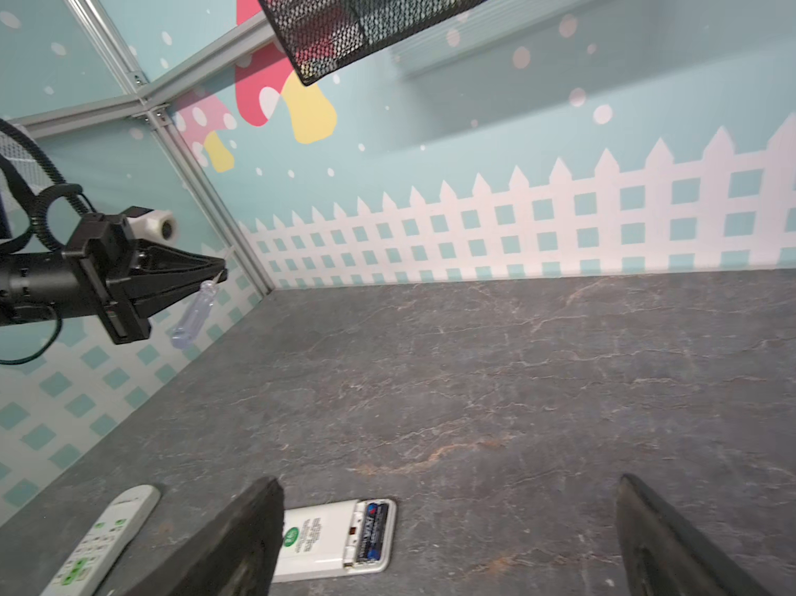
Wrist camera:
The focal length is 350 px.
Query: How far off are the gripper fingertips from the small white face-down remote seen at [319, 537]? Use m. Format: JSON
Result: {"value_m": 0.288}
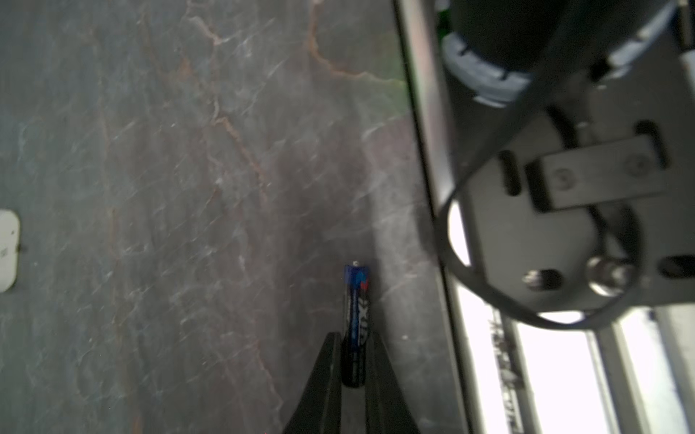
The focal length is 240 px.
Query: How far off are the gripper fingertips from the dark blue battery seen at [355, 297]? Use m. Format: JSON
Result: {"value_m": 0.018}
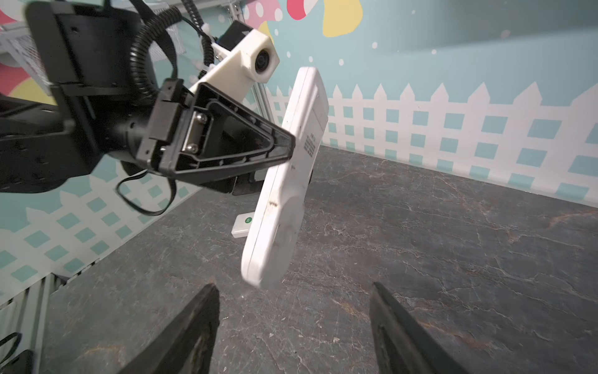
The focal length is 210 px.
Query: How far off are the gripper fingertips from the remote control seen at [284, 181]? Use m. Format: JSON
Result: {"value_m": 0.065}
